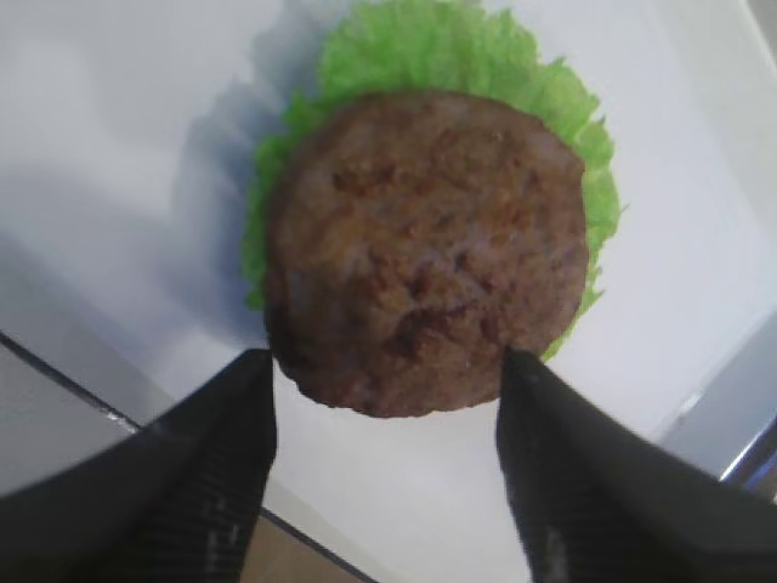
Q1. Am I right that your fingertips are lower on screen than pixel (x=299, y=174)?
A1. yes

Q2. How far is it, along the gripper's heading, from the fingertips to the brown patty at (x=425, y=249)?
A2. 3.3cm

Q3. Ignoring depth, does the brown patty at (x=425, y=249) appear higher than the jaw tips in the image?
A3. yes

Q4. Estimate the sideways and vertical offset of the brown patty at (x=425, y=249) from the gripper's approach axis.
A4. right: 0.9cm, then up: 2.0cm

